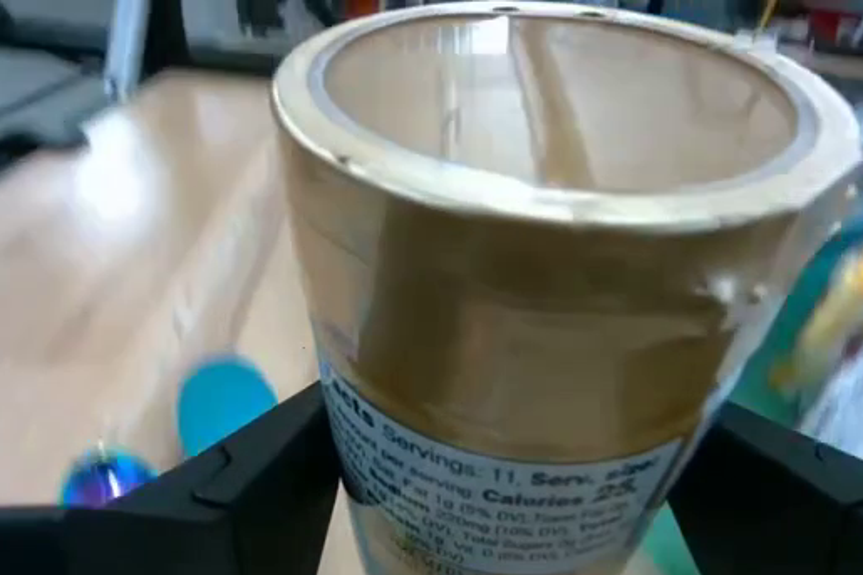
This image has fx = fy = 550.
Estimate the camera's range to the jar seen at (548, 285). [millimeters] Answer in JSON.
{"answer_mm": 44}

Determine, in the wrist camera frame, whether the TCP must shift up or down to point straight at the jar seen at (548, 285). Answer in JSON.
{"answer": "up"}

